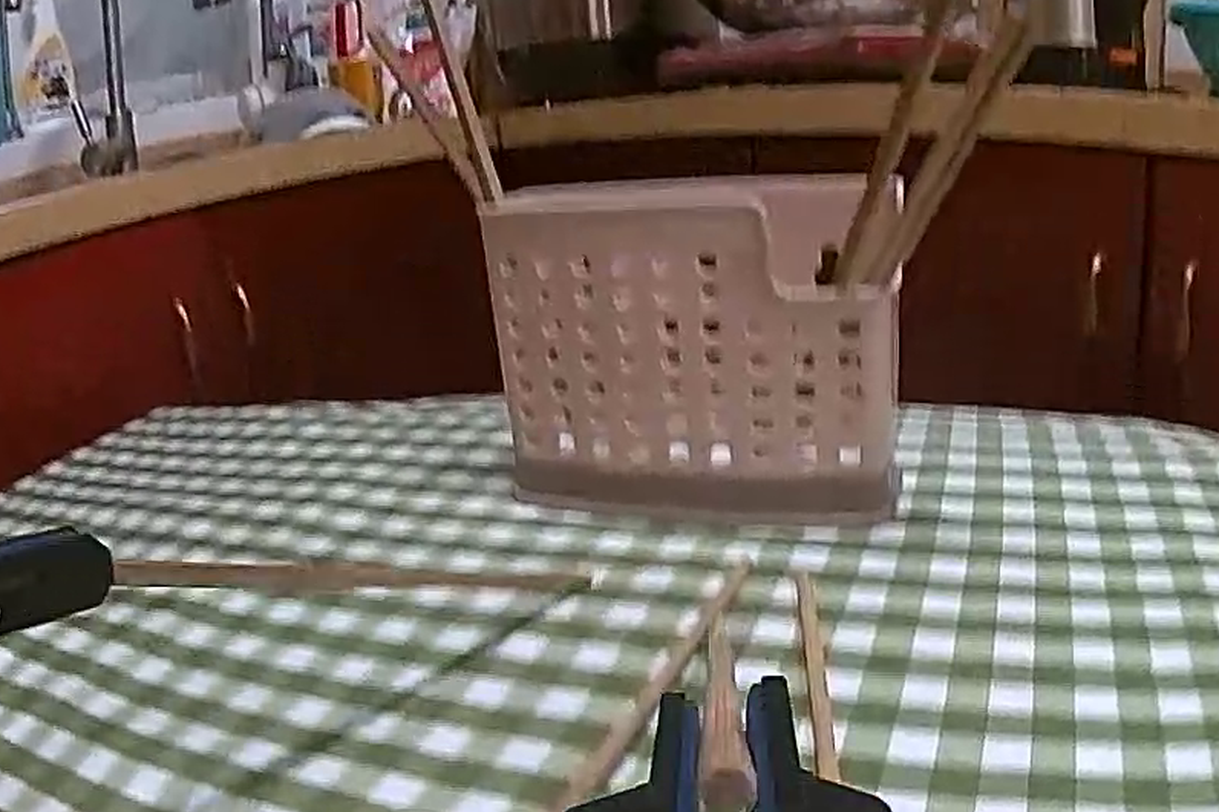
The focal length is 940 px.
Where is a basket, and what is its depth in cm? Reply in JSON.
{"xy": [679, 365], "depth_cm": 40.0}
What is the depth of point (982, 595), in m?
0.352
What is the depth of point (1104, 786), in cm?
24.9
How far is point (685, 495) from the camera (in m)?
0.425
